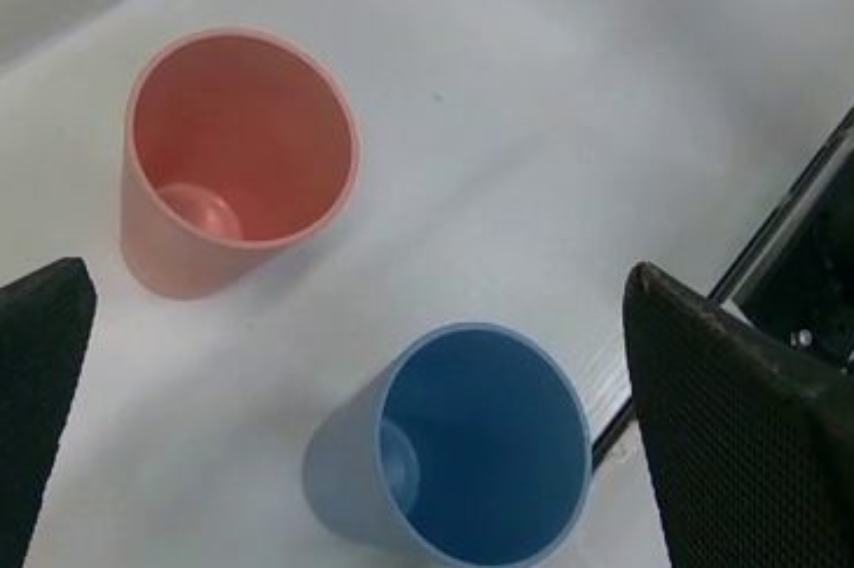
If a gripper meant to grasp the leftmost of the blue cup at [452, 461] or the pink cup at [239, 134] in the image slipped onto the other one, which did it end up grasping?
the blue cup
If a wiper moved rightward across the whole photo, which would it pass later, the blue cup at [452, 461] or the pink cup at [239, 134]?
the blue cup
